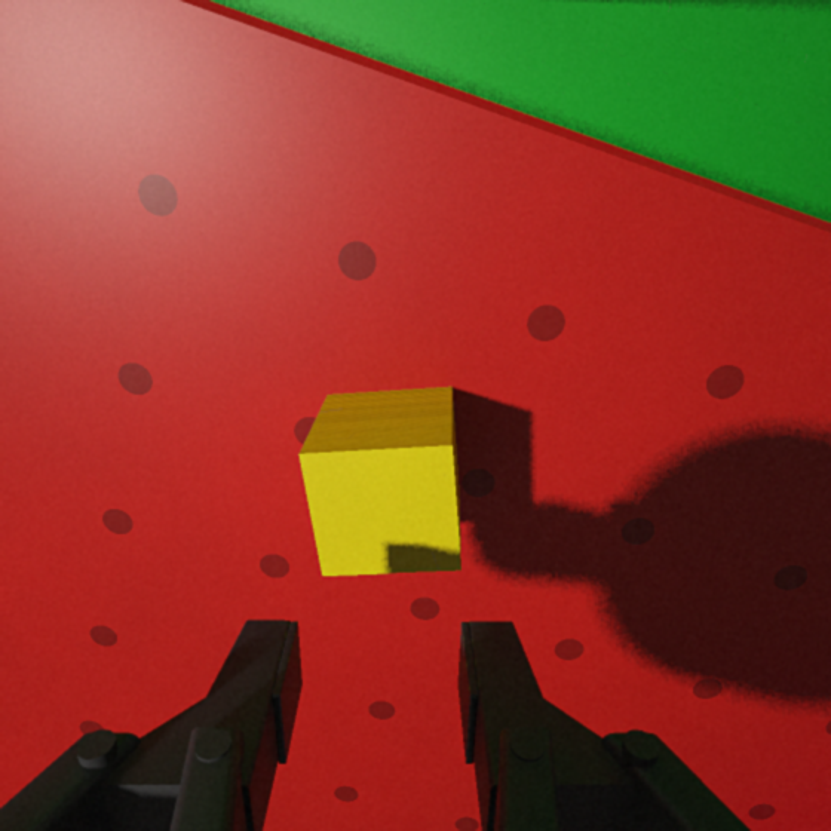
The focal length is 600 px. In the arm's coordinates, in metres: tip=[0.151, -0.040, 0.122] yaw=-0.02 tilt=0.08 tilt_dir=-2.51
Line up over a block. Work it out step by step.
Block: at (385, 483)
Where the gripper would land: (395, 544)
Offset right in the picture ≈ -0.002 m
Offset up in the picture ≈ 0.016 m
Picture right, in the arm's axes = (cos(yaw), sin(yaw)) = (cos(-0.02), sin(-0.02)) = (1.000, -0.020)
Picture up, in the arm's axes = (-sin(yaw), cos(yaw)) = (0.020, 1.000)
Move = offset right × picture right + offset up × picture up = -0.002 × (1.000, -0.020) + 0.016 × (0.020, 1.000) = (-0.002, 0.016) m
Goal = tip + move = (0.151, -0.040) + (-0.002, 0.016) = (0.149, -0.024) m
Length of the move = √((-0.002)² + 0.016²) = 0.016 m
Lined up before the move (within 0.02 m)? 0.016 < 0.02, so yes
